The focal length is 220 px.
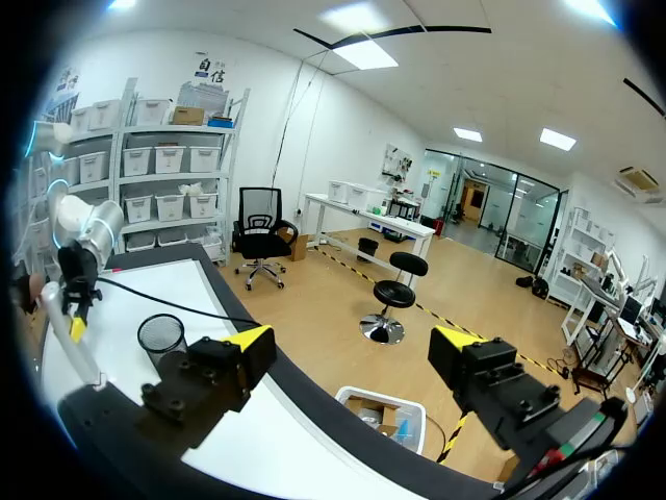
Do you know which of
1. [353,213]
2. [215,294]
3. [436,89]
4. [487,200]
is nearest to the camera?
[215,294]

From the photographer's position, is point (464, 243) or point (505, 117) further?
point (464, 243)

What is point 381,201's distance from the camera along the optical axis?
7.782 feet

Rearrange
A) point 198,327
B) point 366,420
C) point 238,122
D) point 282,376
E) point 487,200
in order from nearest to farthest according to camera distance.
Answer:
point 282,376 → point 198,327 → point 366,420 → point 238,122 → point 487,200

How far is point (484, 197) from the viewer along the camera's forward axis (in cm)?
479.6

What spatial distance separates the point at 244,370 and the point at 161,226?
2.13m

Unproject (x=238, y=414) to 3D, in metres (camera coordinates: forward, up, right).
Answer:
(0.228, -0.244, -0.163)

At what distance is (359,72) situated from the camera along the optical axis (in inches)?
95.48

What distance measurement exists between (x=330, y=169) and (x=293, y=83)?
145.1 centimetres

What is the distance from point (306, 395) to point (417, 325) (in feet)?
5.60

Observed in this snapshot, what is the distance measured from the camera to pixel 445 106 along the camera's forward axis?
2923 millimetres

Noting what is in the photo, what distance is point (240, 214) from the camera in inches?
70.44

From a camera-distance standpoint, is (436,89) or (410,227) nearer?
(410,227)

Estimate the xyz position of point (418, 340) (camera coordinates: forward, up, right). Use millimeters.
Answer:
(1621, -731, 579)

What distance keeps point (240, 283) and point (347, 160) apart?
2575 mm

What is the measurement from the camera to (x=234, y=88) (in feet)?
5.49

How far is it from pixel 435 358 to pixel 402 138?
204.58 inches

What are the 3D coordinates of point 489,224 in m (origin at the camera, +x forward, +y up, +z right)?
(4.822, 0.677, 3.682)

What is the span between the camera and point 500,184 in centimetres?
454.0

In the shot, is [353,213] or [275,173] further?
[275,173]

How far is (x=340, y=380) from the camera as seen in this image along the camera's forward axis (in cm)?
115.5

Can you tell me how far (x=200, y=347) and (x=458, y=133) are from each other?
5445 mm

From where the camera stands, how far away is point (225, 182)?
2074mm
